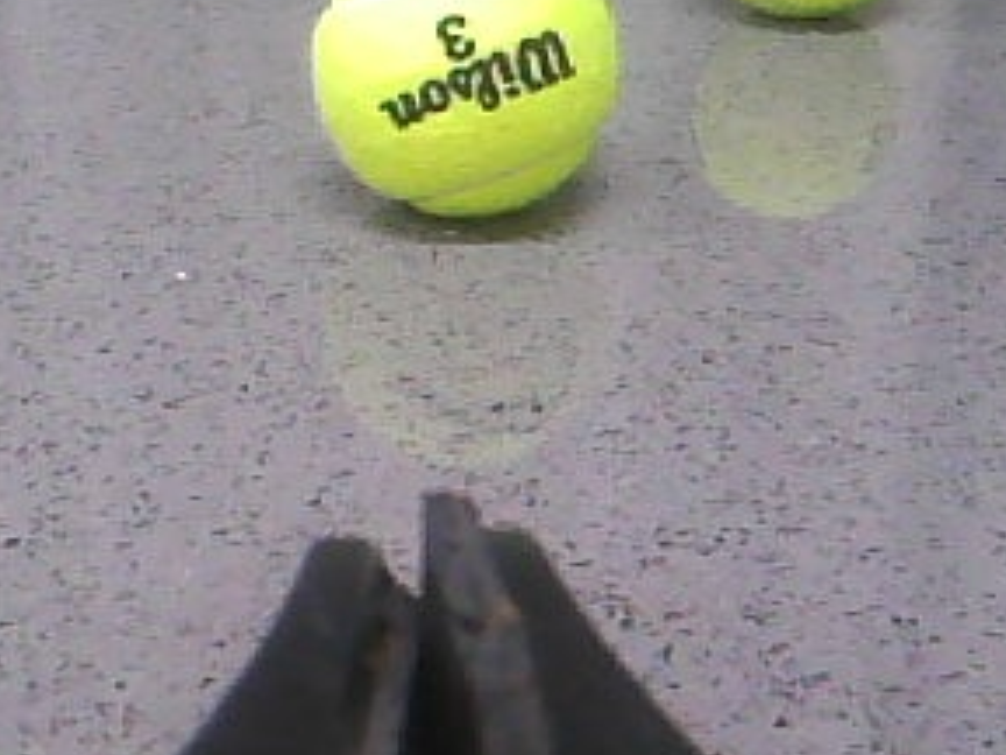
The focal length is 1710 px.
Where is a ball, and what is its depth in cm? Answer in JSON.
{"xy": [466, 36], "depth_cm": 35.6}
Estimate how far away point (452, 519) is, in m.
0.233
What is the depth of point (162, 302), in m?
0.353
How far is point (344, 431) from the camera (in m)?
0.305
